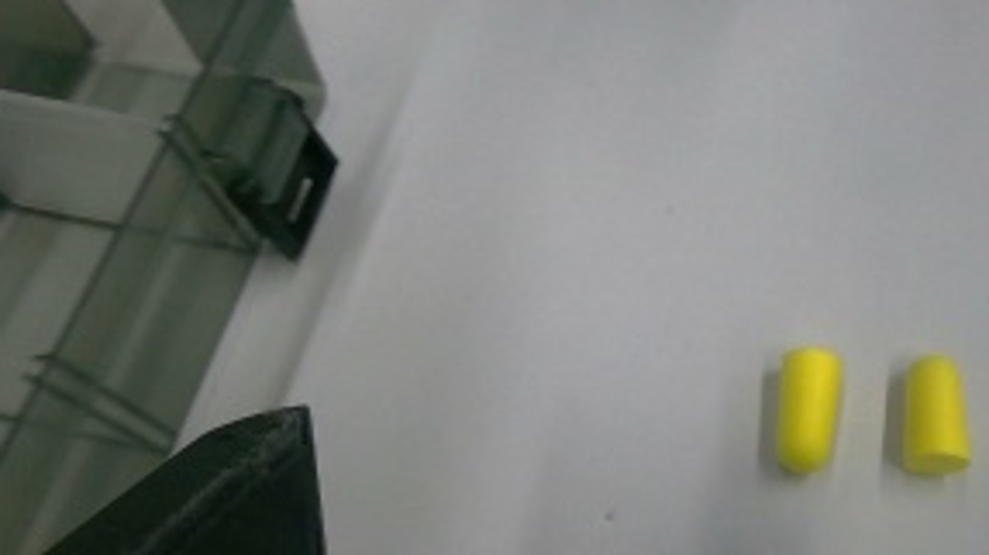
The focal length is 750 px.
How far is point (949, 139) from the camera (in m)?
0.19
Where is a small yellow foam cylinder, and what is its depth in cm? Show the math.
Pixel: (811, 387)
Opposite edges: (804, 471), (813, 351)
Size in pixels = √((813 − 804)² + (471 − 351)²) = 120 px
True size ≈ 2.5 cm
Distance = focal length × true size ÷ size in pixels = 750 × 2.5 ÷ 120 = 15.6 cm
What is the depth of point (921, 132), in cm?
19.0
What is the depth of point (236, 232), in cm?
15.8
